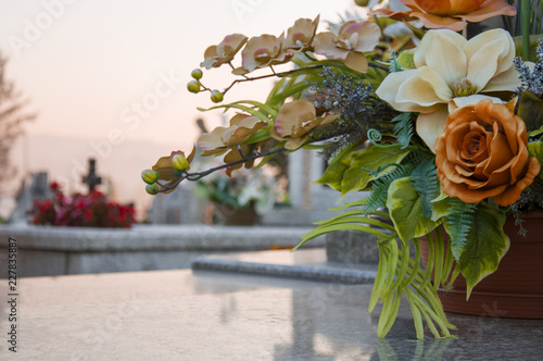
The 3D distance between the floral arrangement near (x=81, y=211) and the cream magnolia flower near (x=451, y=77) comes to 333.0 centimeters.
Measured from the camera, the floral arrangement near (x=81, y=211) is 432.1 centimeters away.
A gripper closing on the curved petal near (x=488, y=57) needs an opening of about 6.2 centimeters.
